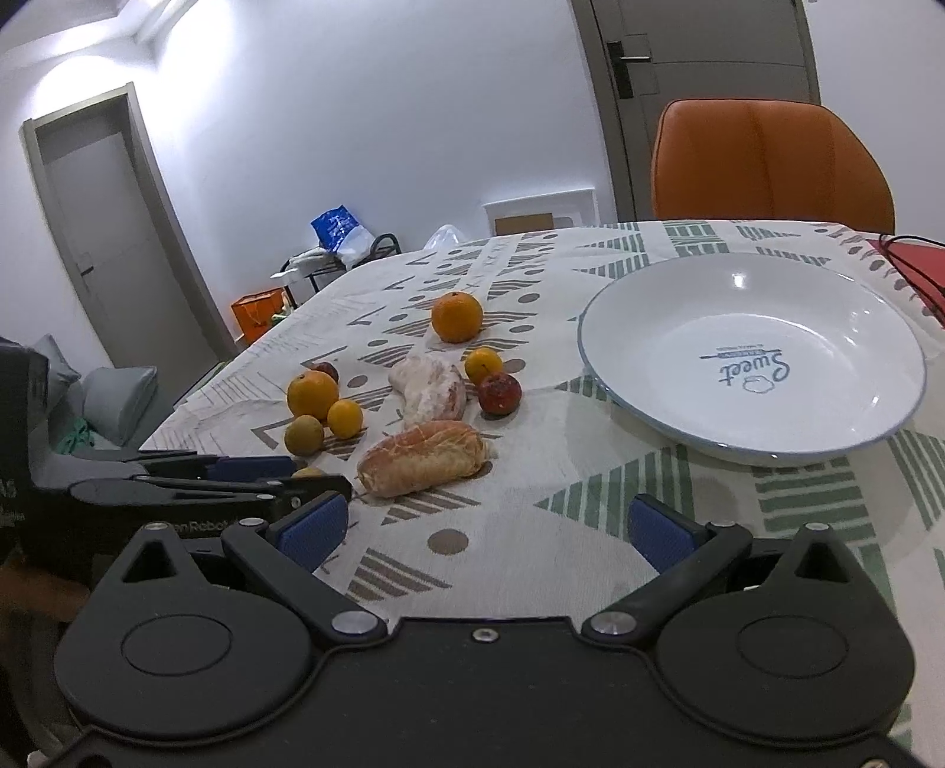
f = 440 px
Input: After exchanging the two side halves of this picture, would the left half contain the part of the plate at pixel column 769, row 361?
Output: Yes
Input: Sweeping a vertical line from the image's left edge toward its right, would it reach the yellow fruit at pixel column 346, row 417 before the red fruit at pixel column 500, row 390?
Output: Yes
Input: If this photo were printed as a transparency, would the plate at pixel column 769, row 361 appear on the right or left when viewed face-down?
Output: Left
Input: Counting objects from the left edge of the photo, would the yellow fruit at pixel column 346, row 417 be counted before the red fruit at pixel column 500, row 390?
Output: Yes
